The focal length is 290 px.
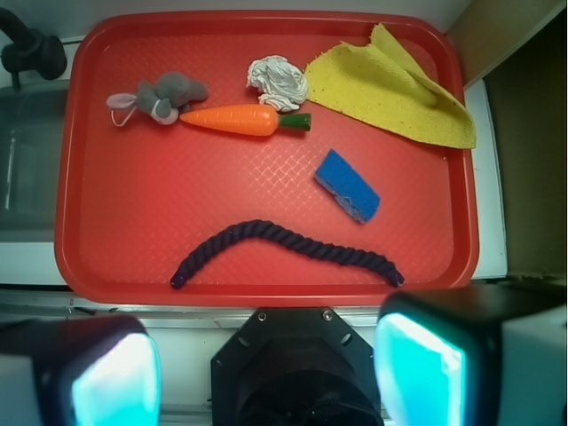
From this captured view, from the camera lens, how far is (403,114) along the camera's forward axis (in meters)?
0.306

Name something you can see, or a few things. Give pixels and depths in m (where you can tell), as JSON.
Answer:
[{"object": "crumpled white rag", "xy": [278, 82], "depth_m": 0.271}, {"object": "dark blue rope", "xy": [284, 241]}, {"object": "grey plush mouse", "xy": [159, 97], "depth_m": 0.278}, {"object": "orange carrot", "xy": [232, 119], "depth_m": 0.281}, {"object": "yellow cloth", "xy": [391, 89], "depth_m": 0.305}, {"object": "blue sponge", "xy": [348, 185], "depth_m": 0.277}]

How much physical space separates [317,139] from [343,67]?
84 millimetres

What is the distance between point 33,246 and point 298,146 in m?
0.298

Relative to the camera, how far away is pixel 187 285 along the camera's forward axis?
0.936 feet

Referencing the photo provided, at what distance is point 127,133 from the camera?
0.987 ft

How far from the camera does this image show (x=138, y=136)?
0.301 m

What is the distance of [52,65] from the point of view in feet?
0.971

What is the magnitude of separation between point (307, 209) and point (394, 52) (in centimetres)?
19.8

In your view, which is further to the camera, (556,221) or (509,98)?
(509,98)

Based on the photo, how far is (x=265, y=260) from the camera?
0.290m

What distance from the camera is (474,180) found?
29.3 cm

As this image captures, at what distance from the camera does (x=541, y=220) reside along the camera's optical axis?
0.266 meters

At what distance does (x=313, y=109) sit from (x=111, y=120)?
0.215 metres

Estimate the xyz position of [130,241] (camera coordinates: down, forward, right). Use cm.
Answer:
(2.4, 29.0, -13.9)

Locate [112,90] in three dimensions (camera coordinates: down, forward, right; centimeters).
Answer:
(-13.8, 30.6, -17.0)

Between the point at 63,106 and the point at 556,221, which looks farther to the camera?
the point at 63,106
